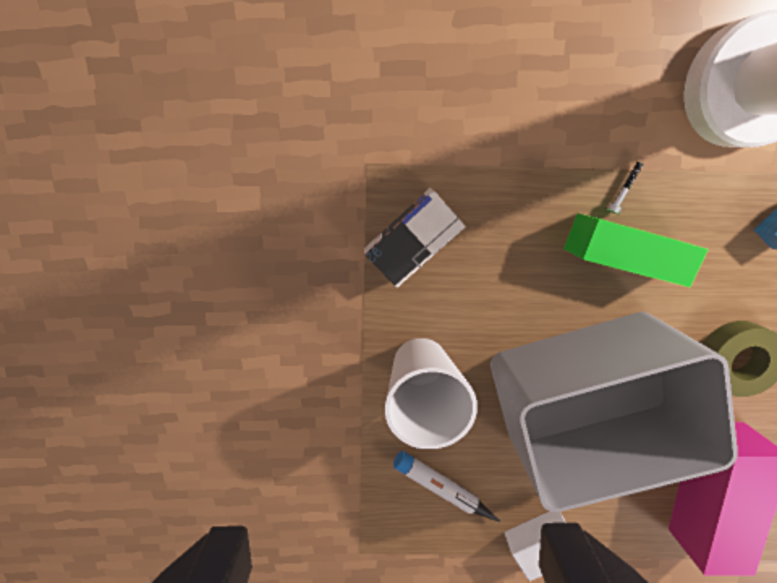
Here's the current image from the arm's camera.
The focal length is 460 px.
Seen from the hand camera, aiming at the box located at x=413, y=237 calls for a shift up.
Relative to where the gripper currently aims, the bolt lies 0.184m right and 0.061m up.
The lateral correction needed for the block located at x=528, y=543 is to the right.
Relative to the end effector, the bin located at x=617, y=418 falls on the right.
The block located at x=635, y=250 is located 0.318m from the end effector's fingertips.
Distance from the claw tips to the cup is estimated at 0.298m.
